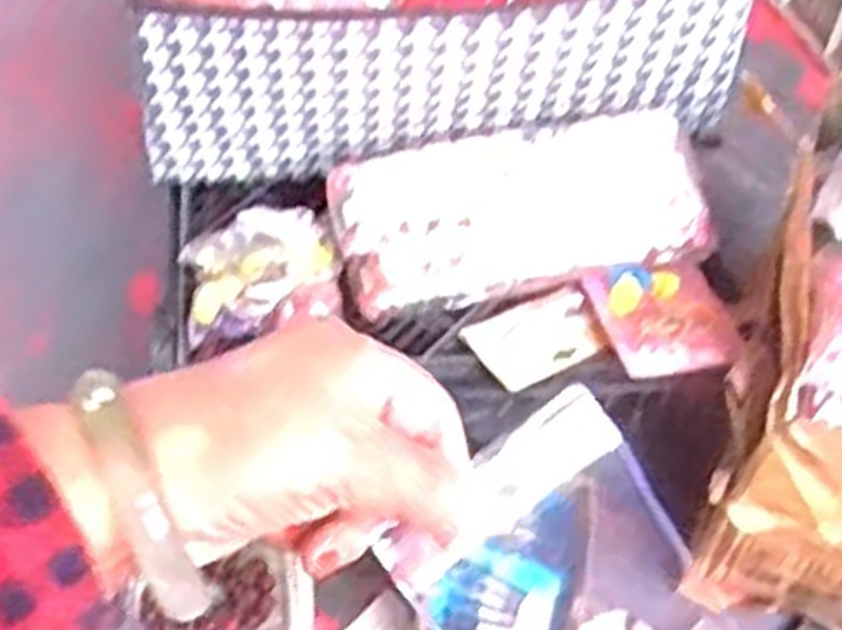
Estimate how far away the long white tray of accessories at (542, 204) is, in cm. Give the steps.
Edges: (336, 248), (695, 177)
Real size ~ 23.5 cm
Apparent size = sqrt((695 - 336)**2 + (248 - 177)**2) = 366 px
Focal length ~ 1190 px
Depth = focal length * real size / apparent size = 1190 * 23.5 / 366 = 76.4 cm
